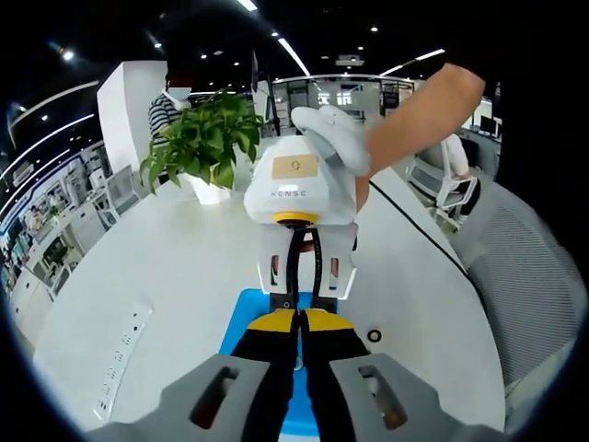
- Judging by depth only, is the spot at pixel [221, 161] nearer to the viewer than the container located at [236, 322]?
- no
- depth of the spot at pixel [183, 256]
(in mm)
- approximately 381mm
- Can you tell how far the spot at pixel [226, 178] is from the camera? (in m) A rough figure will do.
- approximately 0.49m
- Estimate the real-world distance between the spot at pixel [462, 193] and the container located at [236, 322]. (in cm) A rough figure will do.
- approximately 166cm
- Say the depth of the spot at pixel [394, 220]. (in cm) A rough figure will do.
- approximately 40cm
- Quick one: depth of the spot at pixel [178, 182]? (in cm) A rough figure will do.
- approximately 50cm
